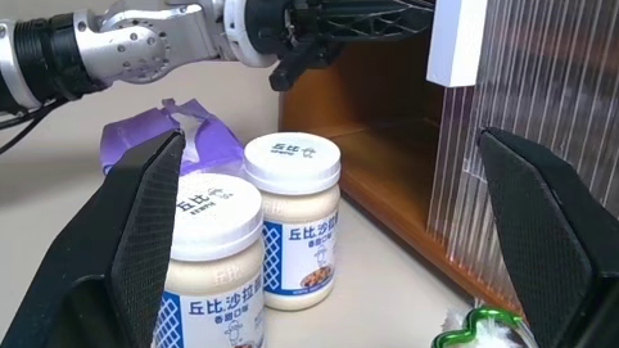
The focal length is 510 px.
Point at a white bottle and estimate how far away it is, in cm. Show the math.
Position in the image: (293, 167)
Edge pixels: (292, 132), (292, 310)
Apparent size = 310 − 132 = 178 px
Physical size ≈ 10.0 cm
Depth = focal length × physical size / apparent size = 510 × 10.0 / 178 = 28.7 cm
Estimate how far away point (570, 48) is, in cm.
21.5
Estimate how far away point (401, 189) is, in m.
0.363
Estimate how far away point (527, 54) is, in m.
0.233
